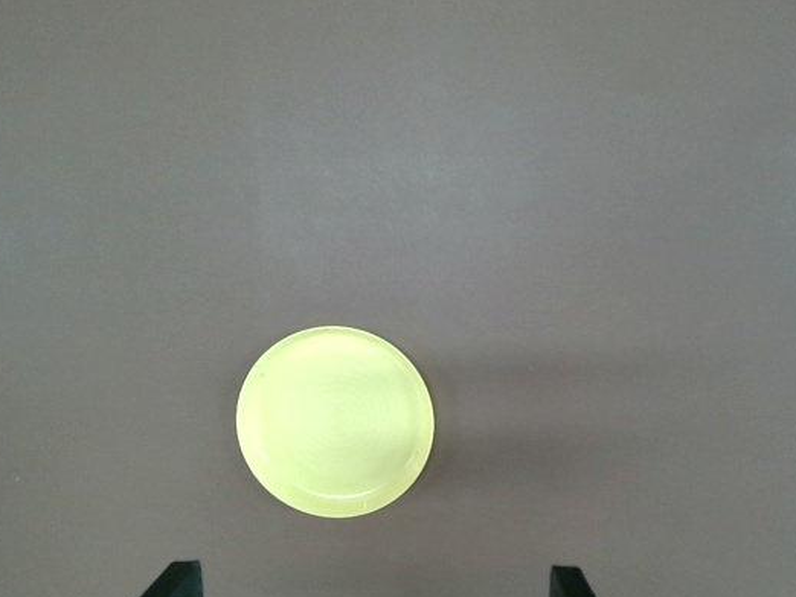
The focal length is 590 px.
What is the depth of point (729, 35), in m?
0.511
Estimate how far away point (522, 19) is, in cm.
51.2
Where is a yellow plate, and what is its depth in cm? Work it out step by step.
Pixel: (333, 405)
Edge pixels: (265, 352), (404, 491)
Size in pixels = √((404 − 265)² + (491 − 352)²) = 197 px
Real size ≈ 18.5 cm
Distance = focal length × real size ÷ size in pixels = 590 × 18.5 ÷ 197 = 55.4 cm
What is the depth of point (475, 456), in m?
0.575
